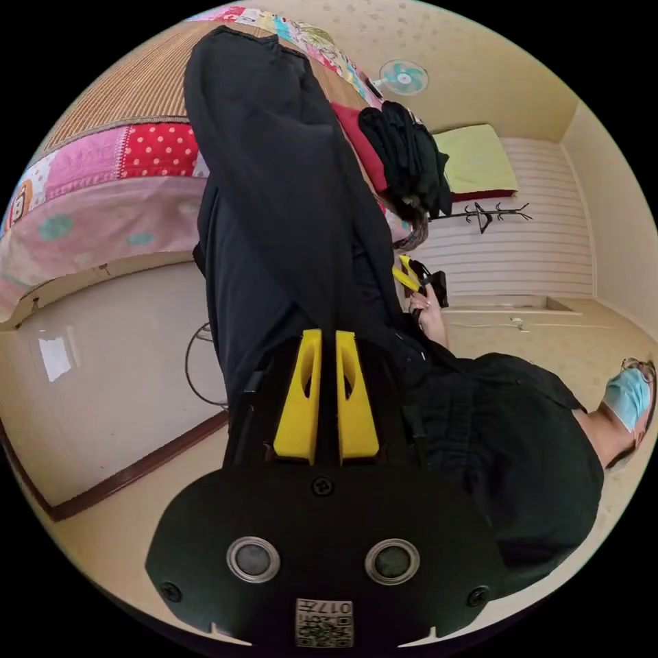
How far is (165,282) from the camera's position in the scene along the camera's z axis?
2.156 ft

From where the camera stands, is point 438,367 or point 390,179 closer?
point 438,367

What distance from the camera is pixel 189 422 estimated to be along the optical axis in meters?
0.796

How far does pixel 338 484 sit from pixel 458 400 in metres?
0.285

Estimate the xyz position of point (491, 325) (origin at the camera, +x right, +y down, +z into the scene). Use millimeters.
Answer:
(1428, -100, 1395)

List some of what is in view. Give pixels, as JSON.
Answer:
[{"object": "woven mat", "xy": [131, 88]}, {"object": "red garment", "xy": [360, 144]}, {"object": "bed", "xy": [102, 199]}, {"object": "black long pants", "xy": [274, 205]}, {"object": "small printed code sticker", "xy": [324, 622]}]

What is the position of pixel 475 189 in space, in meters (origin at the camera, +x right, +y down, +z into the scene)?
(1.844, -1.898, 1.638)

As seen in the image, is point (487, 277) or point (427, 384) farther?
point (487, 277)

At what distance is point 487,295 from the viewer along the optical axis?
2.318m

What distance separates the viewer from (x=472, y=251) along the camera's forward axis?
221.8 cm

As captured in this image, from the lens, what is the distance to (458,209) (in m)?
2.051

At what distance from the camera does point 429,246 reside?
250.8cm

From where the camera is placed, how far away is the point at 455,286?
8.293ft

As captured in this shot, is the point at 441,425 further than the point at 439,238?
No

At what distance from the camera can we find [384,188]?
623mm

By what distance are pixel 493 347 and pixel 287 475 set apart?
1.488 meters

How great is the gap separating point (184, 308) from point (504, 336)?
2.107 m

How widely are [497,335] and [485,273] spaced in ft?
5.505
